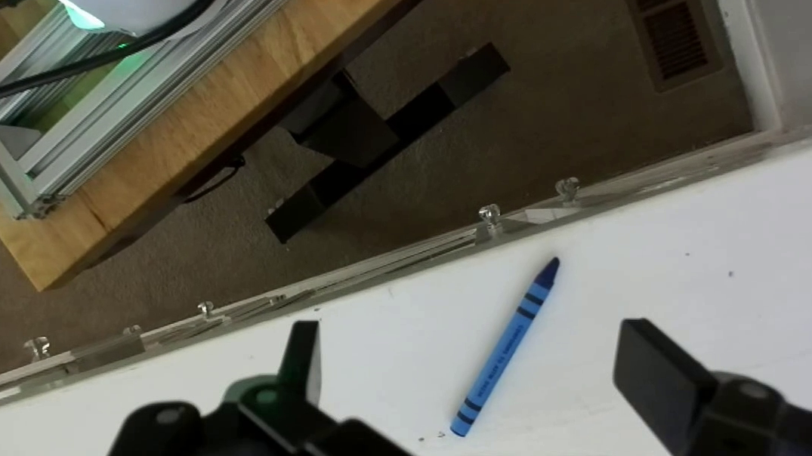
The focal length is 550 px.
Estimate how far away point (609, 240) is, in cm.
22.8
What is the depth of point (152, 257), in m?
1.33
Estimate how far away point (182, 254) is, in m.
1.31
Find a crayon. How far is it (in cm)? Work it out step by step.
Position in the image: (504, 349)
Edges: (455, 433), (557, 258)
Size in pixels = sqrt((557 - 455)^2 + (433 - 258)^2) = 203 px
Real size ≈ 8.7 cm
Depth = focal length * real size / size in pixels = 550 * 8.7 / 203 = 23.6 cm
